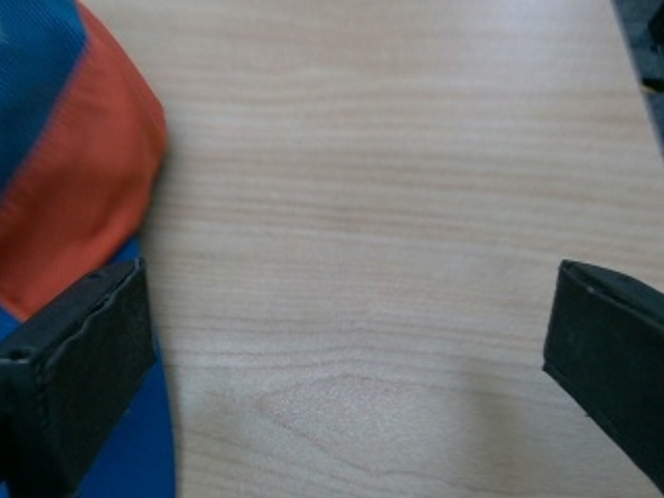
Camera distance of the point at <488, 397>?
12.6 cm
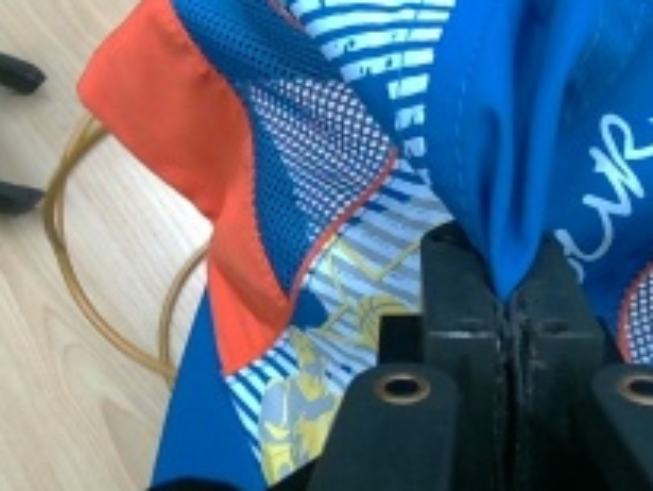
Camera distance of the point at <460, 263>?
9.4 cm
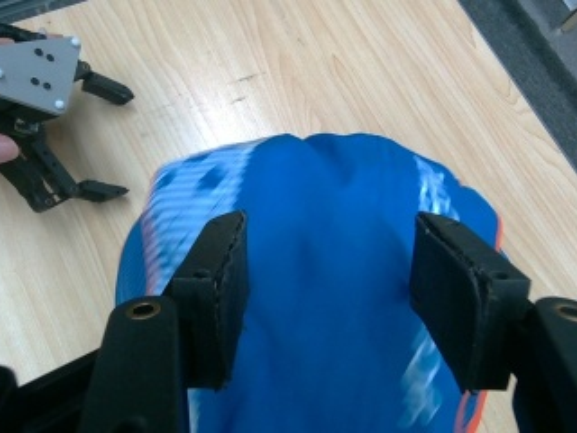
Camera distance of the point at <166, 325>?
6.4 cm
